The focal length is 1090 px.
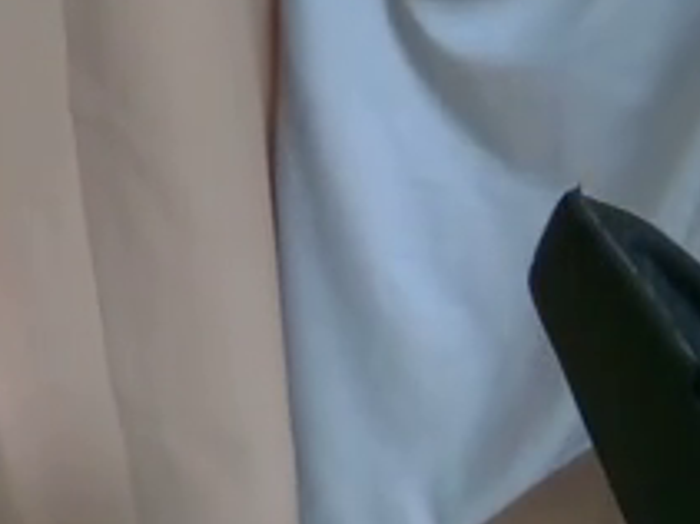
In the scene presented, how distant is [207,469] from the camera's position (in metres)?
0.784

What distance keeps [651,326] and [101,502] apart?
0.756 m

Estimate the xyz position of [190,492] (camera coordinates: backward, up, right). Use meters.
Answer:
(-0.803, -0.171, -0.118)

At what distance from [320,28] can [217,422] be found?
27.5 centimetres

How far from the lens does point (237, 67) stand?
60.0 centimetres

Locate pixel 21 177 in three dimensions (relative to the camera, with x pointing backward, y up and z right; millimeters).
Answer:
(-662, 55, -205)

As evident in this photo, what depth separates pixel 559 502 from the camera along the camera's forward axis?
3.432 feet

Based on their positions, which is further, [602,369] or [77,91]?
[77,91]

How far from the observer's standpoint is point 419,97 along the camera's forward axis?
0.682 metres

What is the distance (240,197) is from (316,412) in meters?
0.242

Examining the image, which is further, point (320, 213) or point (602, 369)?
point (320, 213)

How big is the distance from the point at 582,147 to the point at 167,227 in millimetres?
233

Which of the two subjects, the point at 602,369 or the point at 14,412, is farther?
the point at 14,412

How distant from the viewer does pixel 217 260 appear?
2.190 ft

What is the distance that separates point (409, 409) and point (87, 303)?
9.45 inches

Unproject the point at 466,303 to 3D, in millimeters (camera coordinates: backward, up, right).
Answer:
(-744, -26, 69)

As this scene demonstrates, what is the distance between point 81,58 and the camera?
606 mm

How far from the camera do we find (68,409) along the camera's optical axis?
780 millimetres

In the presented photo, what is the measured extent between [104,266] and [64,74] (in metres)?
0.137

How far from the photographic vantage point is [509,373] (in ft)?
2.472

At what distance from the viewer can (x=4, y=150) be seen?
649 millimetres
